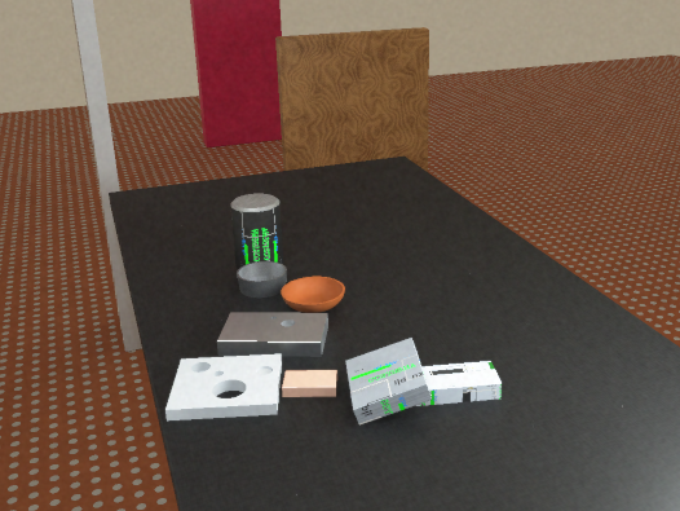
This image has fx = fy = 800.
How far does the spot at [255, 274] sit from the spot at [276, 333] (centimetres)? 21 cm
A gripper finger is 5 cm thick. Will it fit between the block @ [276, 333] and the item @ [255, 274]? Yes
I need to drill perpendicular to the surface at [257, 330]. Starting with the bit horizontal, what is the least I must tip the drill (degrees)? 90°
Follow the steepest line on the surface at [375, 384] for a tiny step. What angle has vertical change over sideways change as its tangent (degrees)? 17°
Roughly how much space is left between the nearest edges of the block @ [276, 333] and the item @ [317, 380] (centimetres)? 5 cm
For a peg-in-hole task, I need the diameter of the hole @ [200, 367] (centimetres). 2 cm
